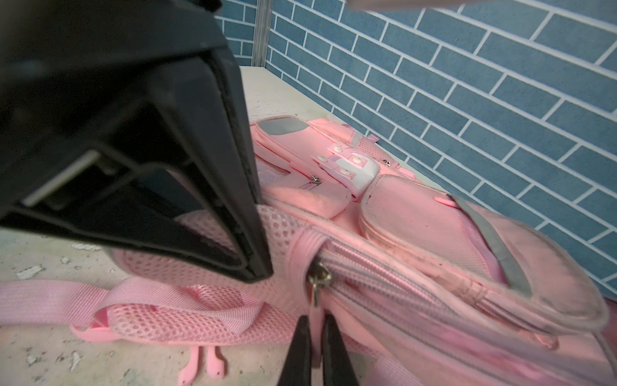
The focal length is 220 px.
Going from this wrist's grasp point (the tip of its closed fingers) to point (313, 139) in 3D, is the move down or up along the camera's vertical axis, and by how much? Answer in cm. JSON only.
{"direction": "up", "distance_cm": 13.6}

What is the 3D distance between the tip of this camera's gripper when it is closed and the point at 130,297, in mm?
125

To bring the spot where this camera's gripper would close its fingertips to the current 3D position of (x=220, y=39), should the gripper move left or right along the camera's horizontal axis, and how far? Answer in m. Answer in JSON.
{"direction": "left", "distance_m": 0.028}

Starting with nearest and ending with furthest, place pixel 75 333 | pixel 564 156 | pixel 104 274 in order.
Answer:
pixel 75 333, pixel 104 274, pixel 564 156

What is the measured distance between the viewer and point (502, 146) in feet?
1.39

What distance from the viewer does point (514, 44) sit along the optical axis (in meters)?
0.37

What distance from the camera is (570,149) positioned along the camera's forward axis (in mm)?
368

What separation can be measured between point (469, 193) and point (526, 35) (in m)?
0.27

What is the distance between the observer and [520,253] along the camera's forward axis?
0.716ft

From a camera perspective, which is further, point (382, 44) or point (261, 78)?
point (261, 78)

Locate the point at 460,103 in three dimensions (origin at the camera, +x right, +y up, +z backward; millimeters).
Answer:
(297, 189, -441)

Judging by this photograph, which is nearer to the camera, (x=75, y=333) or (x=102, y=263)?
(x=75, y=333)

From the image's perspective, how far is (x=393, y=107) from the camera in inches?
20.67

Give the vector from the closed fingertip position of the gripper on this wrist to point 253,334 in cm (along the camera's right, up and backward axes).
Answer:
(-4.3, -4.0, -6.4)

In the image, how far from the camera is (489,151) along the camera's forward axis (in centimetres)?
43.7

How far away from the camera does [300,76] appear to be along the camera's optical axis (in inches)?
26.02

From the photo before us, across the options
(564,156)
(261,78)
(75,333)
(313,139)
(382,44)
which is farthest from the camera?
(261,78)

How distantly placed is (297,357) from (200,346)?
5.24 inches

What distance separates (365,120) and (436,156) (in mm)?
194

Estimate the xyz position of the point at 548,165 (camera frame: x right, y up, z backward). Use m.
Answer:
(0.424, 0.063, -0.392)

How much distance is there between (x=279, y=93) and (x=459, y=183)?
19.17 inches

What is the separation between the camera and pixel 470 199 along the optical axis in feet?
1.60

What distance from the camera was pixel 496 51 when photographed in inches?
15.16

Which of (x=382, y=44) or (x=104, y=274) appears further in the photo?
(x=382, y=44)

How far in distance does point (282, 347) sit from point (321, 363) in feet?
0.37

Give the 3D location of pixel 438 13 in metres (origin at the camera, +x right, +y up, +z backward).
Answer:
(0.238, 0.339, -0.416)

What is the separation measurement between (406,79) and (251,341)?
545 mm
